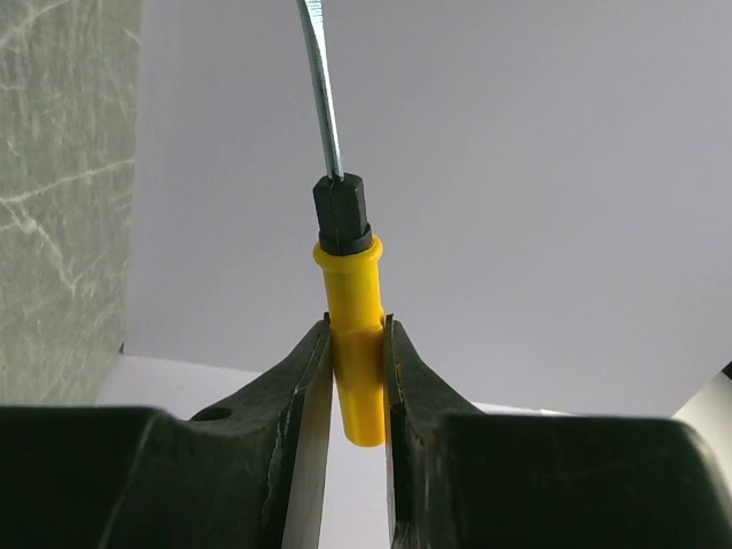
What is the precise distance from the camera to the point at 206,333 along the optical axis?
0.792m

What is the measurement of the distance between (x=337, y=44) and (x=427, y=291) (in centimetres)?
40.9

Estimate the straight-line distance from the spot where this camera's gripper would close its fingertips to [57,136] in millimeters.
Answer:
366

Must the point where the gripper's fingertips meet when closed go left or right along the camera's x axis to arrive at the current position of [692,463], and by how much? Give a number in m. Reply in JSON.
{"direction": "right", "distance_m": 0.028}

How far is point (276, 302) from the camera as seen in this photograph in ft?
2.544

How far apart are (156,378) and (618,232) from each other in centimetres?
81.5

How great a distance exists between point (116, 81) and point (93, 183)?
0.112m

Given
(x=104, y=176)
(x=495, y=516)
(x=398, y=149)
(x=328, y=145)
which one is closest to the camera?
(x=495, y=516)

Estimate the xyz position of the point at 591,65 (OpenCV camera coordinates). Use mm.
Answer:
(291, -277, 599)

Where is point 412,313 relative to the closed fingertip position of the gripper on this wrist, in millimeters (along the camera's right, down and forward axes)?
(72, 56, 654)

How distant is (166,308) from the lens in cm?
75.7

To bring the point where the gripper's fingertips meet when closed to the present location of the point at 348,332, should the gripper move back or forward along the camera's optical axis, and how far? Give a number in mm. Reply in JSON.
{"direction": "back", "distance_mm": 19}

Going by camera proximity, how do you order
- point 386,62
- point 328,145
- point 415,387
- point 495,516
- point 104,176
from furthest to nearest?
1. point 386,62
2. point 104,176
3. point 328,145
4. point 415,387
5. point 495,516

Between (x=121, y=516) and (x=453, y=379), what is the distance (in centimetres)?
90.3

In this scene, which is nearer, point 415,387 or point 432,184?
point 415,387

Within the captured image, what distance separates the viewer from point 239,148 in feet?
2.089

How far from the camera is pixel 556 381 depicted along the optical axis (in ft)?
3.015

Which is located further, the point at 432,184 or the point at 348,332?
the point at 432,184

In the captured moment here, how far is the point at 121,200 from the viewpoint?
0.582 meters

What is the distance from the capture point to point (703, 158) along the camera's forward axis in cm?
67.7

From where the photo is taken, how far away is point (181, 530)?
0.124 ft

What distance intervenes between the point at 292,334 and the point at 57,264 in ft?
1.430

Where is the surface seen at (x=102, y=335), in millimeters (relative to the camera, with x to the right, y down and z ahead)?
(-381, 89, 625)

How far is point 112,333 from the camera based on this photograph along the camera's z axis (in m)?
0.680

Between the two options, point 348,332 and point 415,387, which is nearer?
point 415,387

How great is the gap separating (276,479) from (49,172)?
0.421m

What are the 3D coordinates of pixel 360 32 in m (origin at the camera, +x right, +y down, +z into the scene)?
(-0.018, -0.307, 0.573)
